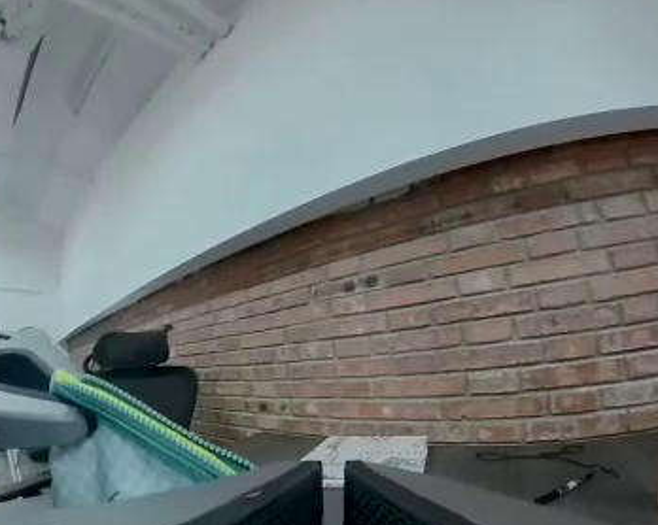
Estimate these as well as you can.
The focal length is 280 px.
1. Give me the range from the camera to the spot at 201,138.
126.6cm, roughly.
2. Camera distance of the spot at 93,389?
I'd say 12.6cm.
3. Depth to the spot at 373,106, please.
Depth: 74.5cm.
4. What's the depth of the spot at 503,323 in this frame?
The camera is 57.3cm from the spot at 503,323.
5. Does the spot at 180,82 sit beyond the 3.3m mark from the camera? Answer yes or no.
no
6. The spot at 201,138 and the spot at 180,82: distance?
Looks like 82.6cm.
